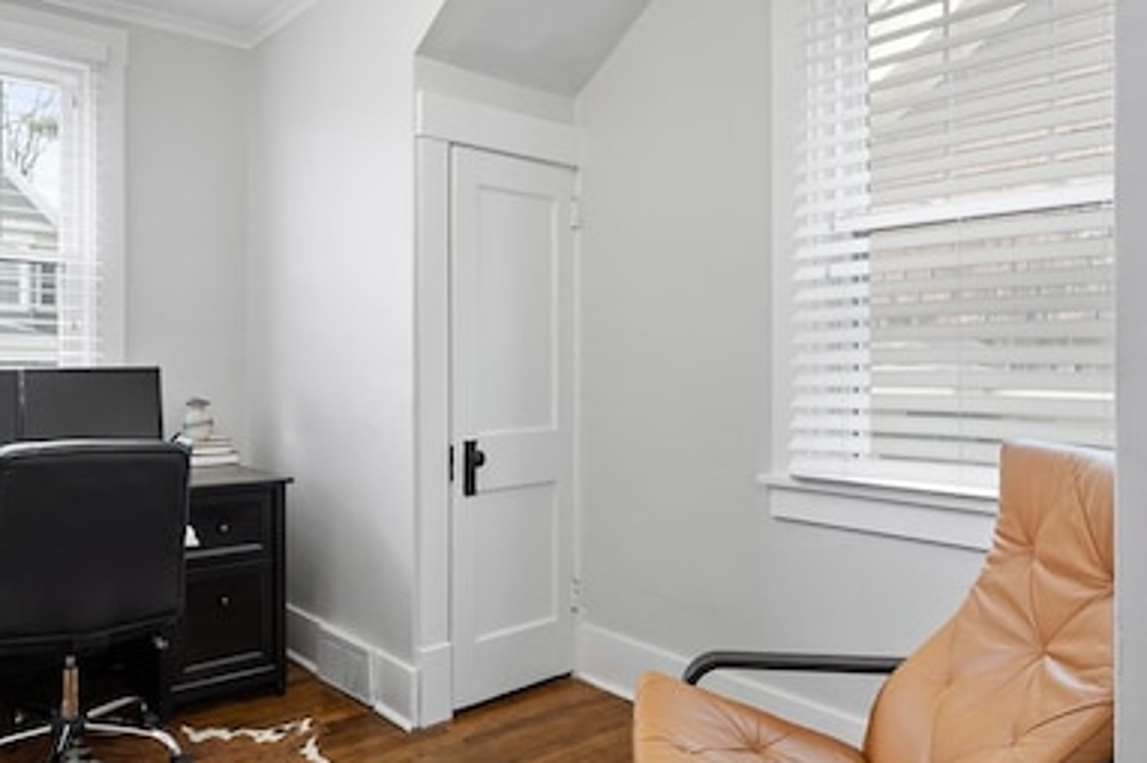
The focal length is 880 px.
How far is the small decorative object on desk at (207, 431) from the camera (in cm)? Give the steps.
Edge pixels: (190, 398), (229, 465)
Physical span ≈ 32.0 cm
Span in the image = √((229 - 190)² + (465 - 398)²) = 78 px
Distance from the camera = focal length × physical span / span in the image = 880 × 32.0 / 78 = 361.0 cm
